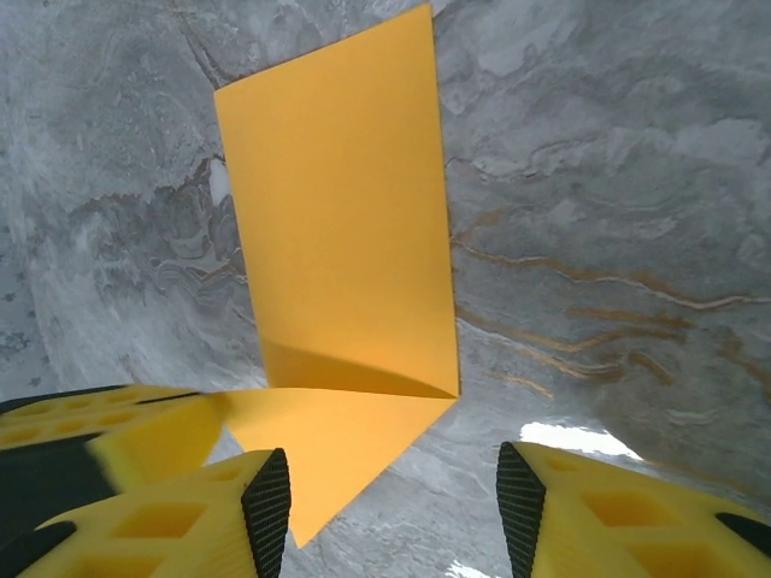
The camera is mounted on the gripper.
[request] Lateral offset, tool tip to the orange paper sheet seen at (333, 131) in m? Return JSON. Positive means left.
[reply] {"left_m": 0.016}
[request] in gripper-cam coordinates, is the orange paper sheet an up move or a down move? Return JSON.
[reply] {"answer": "up"}
[request] Estimate how much forward motion is left before the fingertips draw level with the orange paper sheet. [m] Return JSON.
[reply] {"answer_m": 0.072}
